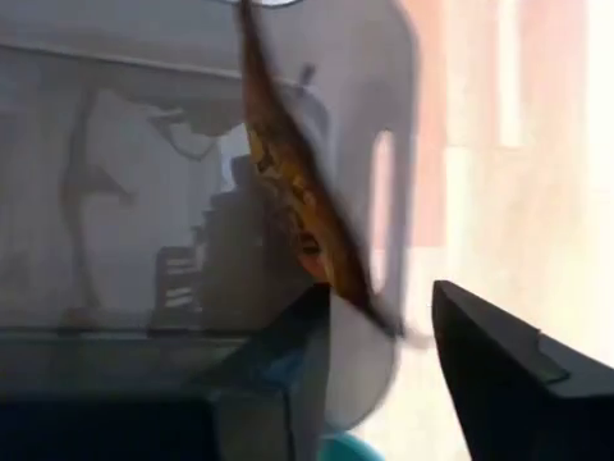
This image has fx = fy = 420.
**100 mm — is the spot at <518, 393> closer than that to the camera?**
Yes.

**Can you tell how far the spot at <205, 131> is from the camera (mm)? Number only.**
196

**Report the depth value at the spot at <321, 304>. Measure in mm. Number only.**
91

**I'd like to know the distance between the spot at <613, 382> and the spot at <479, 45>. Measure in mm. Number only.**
209

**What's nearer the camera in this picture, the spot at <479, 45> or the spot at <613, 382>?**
spot at <613, 382>

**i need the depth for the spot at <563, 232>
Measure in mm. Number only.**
228

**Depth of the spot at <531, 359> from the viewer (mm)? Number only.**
62

